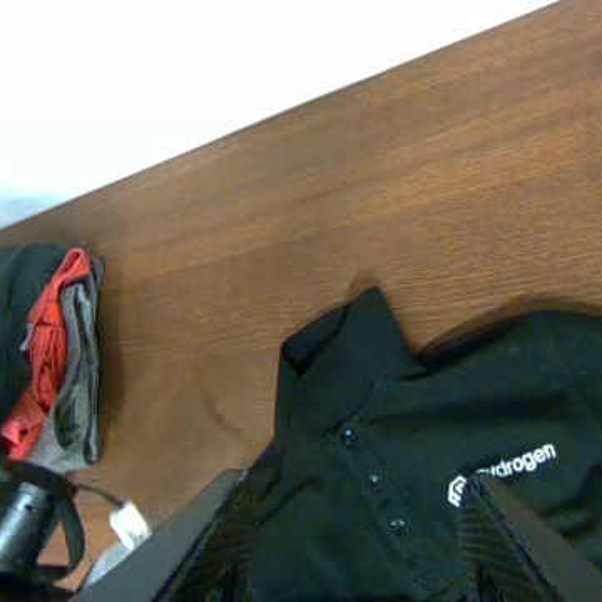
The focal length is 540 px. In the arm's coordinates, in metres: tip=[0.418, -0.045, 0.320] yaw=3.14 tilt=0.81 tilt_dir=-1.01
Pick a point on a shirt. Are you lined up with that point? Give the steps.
Shirt: at (579, 417)
Where the gripper would land if lowered straight down: (588, 447)
Offset right in the image ≈ -0.005 m
Offset up in the image ≈ 0.021 m
Image right, in the arm's axes = (cos(yaw), sin(yaw)) = (cos(3.14), sin(3.14)) = (-1.000, 0.002)
Image up, in the arm's axes = (-sin(yaw), cos(yaw)) = (-0.002, -1.000)
Move = offset right × image right + offset up × image up = -0.005 × (-1.000, 0.002) + 0.021 × (-0.002, -1.000) = (0.005, -0.021) m
Target = tip + move = (0.418, -0.045) + (0.005, -0.021) = (0.423, -0.066) m
Length of the move = √(0.005² + (-0.021)²) = 0.022 m
Lined up (within 0.02 m)? 0.022 ≥ 0.02, so no
